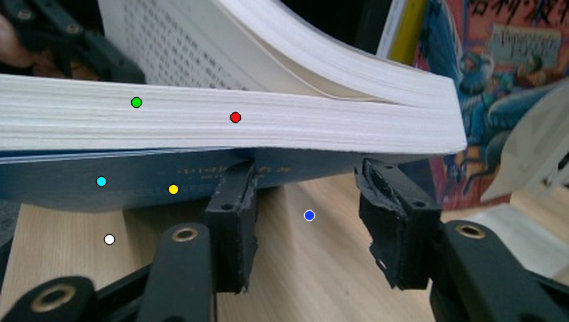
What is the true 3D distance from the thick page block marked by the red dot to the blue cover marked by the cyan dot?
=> Approximately 7.3 centimetres.
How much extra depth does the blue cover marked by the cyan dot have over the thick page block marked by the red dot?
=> Approximately 2.7 centimetres.
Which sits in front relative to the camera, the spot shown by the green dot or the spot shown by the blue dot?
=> The spot shown by the green dot.
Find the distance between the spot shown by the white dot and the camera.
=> Approximately 25.0 centimetres.
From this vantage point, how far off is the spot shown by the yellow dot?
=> Approximately 16.6 centimetres.
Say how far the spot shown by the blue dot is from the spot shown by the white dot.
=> Approximately 18.4 centimetres.
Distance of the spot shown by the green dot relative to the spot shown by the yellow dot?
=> Approximately 9.0 centimetres.
